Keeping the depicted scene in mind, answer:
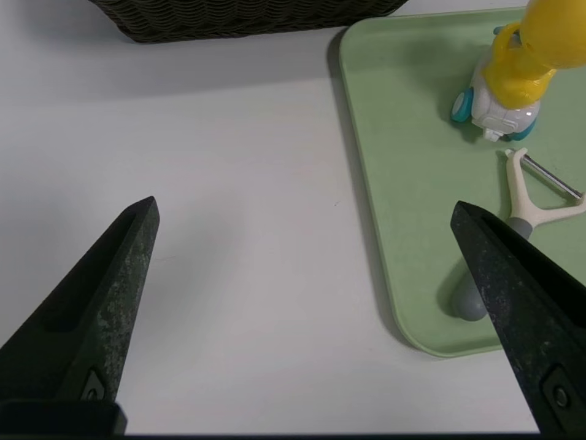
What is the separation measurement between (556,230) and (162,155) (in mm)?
304

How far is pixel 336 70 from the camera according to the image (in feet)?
1.08

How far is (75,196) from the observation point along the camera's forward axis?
10.91 inches

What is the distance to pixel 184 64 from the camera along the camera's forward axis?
0.32 metres

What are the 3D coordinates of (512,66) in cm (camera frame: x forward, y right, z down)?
(28.1, 15.2, -10.6)

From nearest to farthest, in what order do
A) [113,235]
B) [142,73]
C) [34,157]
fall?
1. [113,235]
2. [34,157]
3. [142,73]

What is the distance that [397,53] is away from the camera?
13.30 inches

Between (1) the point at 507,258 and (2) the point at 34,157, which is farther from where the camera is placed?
(2) the point at 34,157

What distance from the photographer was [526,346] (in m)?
0.09

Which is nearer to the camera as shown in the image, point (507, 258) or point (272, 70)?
point (507, 258)

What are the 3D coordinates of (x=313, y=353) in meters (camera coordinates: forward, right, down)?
(0.266, 0.014, 0.090)

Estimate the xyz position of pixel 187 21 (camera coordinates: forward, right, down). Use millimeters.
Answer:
(290, -79, -148)

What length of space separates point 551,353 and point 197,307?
221 millimetres

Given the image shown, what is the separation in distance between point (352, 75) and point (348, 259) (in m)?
0.15

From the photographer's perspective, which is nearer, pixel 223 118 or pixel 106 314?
pixel 106 314

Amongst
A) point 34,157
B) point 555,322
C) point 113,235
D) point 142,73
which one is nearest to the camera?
point 555,322

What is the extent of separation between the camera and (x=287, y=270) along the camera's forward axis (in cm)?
27.9

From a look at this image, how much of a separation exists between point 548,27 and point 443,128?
0.10 meters

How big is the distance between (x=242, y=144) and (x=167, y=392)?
0.18 meters

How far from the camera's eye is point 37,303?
25.5 centimetres

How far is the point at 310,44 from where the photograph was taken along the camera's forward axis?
0.33 m

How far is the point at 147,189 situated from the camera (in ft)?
0.93

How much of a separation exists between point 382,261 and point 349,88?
140 millimetres
